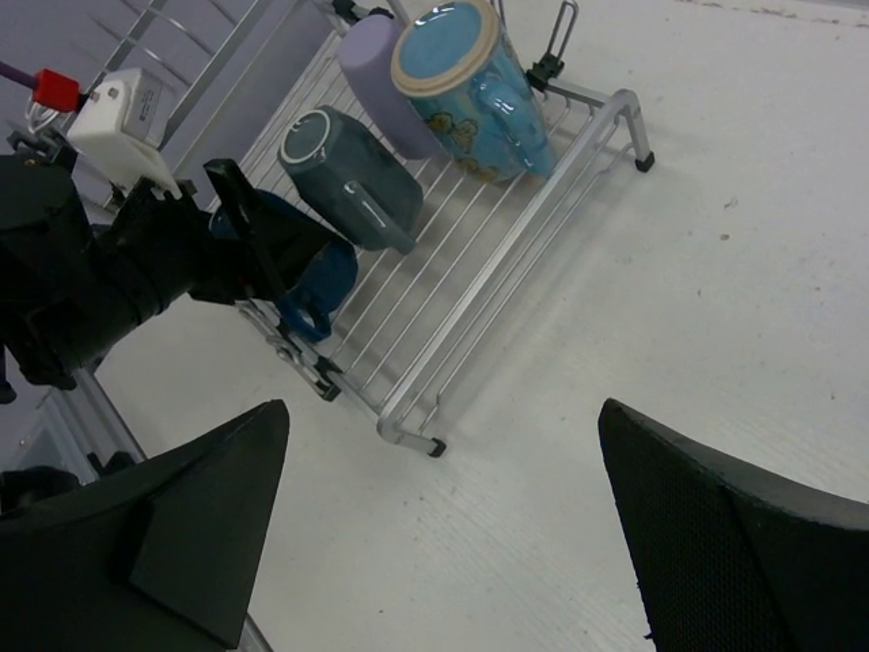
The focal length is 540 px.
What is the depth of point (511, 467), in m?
0.414
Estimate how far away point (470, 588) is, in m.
0.399
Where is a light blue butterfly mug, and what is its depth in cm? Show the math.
Pixel: (456, 68)
Edges: (424, 120), (525, 76)
Size in the image = sqrt((525 - 424)**2 + (120 - 76)**2) = 110 px
Physical size ~ 7.6 cm
Depth = focal length * physical size / size in the image = 540 * 7.6 / 110 = 37.3 cm
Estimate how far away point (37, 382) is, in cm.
30.1
